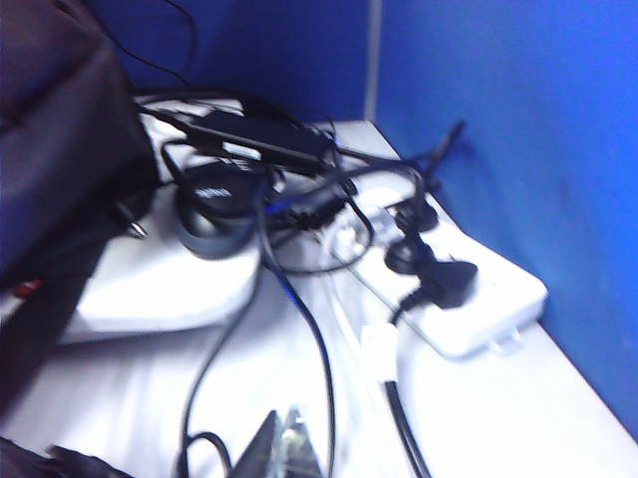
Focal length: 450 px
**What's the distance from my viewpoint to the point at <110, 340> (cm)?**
31.4

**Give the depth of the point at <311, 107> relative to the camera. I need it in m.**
0.711

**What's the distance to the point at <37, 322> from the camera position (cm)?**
23.8

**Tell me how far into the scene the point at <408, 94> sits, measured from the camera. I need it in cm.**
54.7

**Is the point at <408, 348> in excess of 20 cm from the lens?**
Yes

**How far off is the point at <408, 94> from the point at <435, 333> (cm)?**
34.5

